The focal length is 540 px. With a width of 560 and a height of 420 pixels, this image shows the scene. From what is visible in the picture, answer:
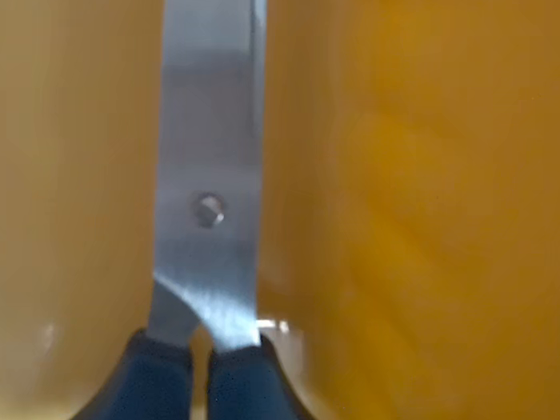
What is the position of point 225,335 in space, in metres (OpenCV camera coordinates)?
(-0.009, 0.018, 0.082)

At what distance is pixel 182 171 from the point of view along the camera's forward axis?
0.079 m

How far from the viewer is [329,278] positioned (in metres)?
0.106

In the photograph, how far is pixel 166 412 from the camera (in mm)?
77

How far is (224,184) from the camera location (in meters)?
0.080

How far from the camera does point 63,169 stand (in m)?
0.093

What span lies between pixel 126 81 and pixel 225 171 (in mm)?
26

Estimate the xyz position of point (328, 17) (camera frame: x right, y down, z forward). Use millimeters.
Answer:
(7, -29, 89)

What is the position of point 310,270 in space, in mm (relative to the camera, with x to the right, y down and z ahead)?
(5, 11, 105)

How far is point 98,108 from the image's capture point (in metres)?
0.090

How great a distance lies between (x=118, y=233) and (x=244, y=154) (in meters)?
0.034

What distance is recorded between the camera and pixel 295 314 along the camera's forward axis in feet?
0.356

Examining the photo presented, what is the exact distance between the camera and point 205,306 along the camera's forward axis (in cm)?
8.1

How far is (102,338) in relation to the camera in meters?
0.106
